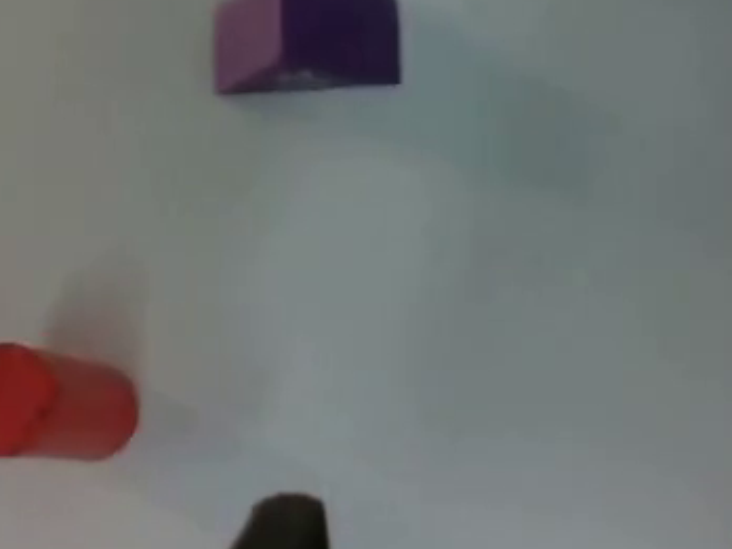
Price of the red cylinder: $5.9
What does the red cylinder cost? The red cylinder costs $5.9.
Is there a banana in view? No, there is no banana in view.
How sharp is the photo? The photo is soft and somewhat blurry.
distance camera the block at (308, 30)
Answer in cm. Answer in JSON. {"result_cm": 36.7}
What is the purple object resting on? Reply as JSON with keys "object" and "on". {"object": "purple object", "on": "pale surface"}
